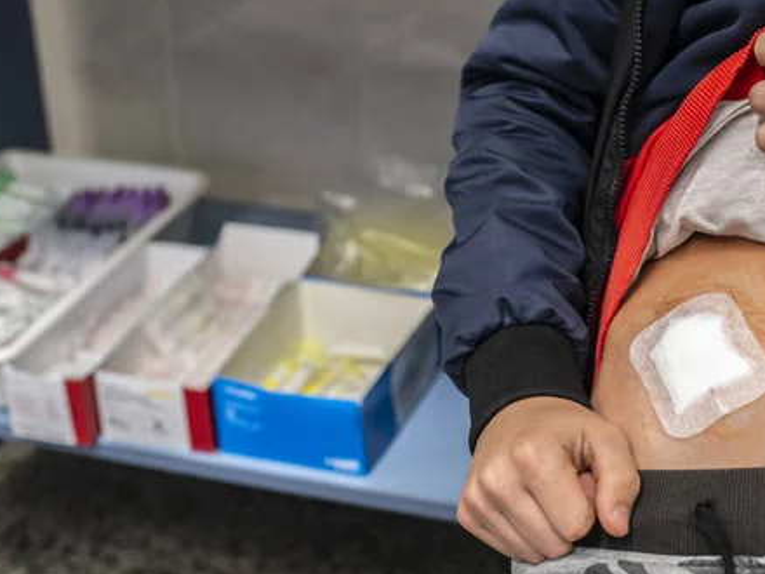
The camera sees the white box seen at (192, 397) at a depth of 1.59 m.
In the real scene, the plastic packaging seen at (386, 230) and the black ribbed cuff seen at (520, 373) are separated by 0.80 m, point to point.
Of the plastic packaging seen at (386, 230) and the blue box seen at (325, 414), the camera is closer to the blue box.
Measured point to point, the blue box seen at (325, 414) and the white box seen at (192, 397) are 0.11 m apart.
